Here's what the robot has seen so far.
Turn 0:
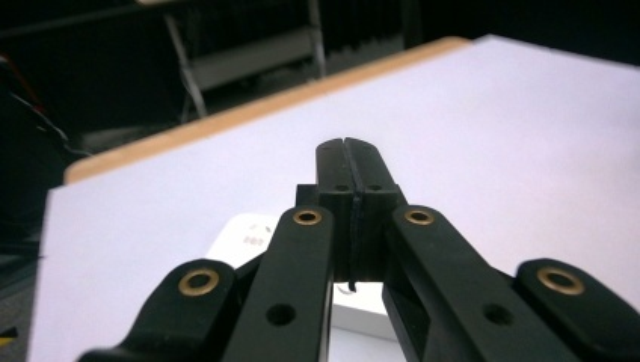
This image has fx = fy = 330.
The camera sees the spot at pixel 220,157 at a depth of 44 centimetres.
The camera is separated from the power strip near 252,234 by 28 centimetres.
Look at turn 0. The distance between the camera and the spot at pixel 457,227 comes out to 30 centimetres.
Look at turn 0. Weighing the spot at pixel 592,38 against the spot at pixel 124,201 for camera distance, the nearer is the spot at pixel 124,201.
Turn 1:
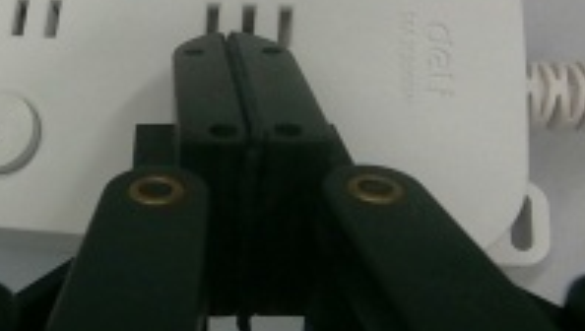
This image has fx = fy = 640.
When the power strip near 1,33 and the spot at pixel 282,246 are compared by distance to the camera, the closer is the spot at pixel 282,246.
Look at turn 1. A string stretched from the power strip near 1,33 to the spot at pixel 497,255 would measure 10 centimetres.
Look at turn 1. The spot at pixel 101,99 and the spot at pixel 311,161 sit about 5 centimetres from each other.
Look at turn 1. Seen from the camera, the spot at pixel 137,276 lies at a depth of 6 centimetres.
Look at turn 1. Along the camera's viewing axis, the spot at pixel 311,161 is 8 centimetres out.
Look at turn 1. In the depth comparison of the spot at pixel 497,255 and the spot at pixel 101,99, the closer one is the spot at pixel 101,99.
